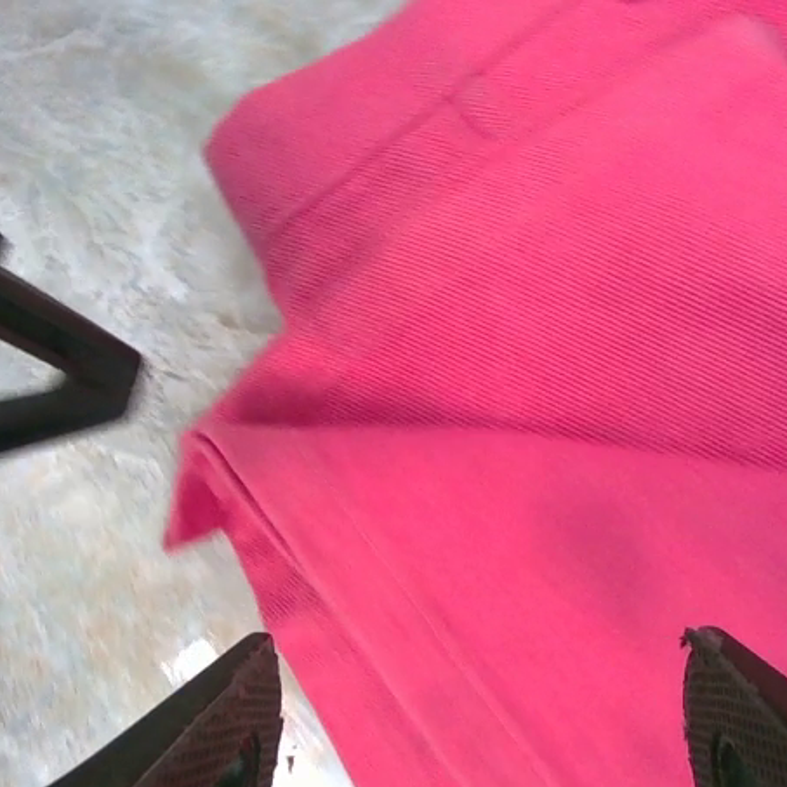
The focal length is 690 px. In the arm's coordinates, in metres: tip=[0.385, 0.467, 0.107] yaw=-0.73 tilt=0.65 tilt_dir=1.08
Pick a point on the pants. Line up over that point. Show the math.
Pants: at (636, 348)
Where the gripper would land: (529, 618)
Error right in the picture ≈ 0.028 m
Error up in the picture ≈ 0.066 m
Picture right, in the arm's axes = (cos(yaw), sin(yaw)) = (cos(-0.73), sin(-0.73)) = (0.745, -0.667)
Picture up, in the arm's axes = (-sin(yaw), cos(yaw)) = (0.667, 0.745)
Move = error right × picture right + error up × picture up = 0.028 × (0.745, -0.667) + 0.066 × (0.667, 0.745) = (0.065, 0.030) m
New position = tip + move = (0.385, 0.467) + (0.065, 0.030) = (0.450, 0.497) m
Distance to move = √(0.065² + 0.030²) = 0.072 m
Lined up before the move (within 0.02 m)? 0.072 ≥ 0.02, so no
